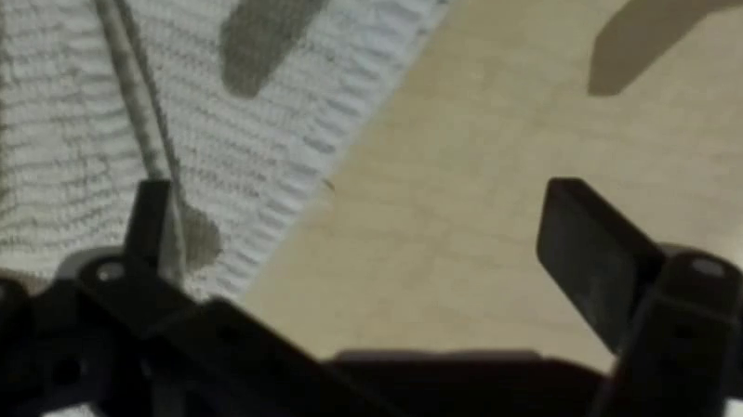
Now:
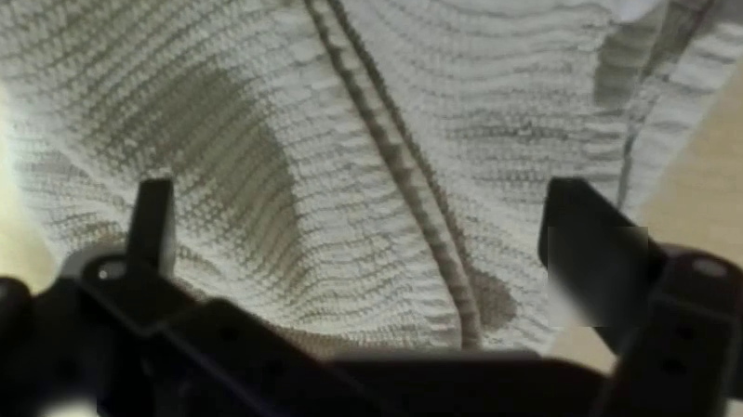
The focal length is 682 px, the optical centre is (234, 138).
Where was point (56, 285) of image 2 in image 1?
on the gripper
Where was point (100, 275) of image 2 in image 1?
on the gripper
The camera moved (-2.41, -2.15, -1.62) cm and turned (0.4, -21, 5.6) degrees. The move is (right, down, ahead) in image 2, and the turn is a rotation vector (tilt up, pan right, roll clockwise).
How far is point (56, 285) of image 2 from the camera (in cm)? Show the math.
In image 1: it moves with the camera, so can't triangulate
Depth ≈ 12.1 cm
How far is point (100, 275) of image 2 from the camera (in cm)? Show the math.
In image 1: it moves with the camera, so can't triangulate
Depth ≈ 11.4 cm
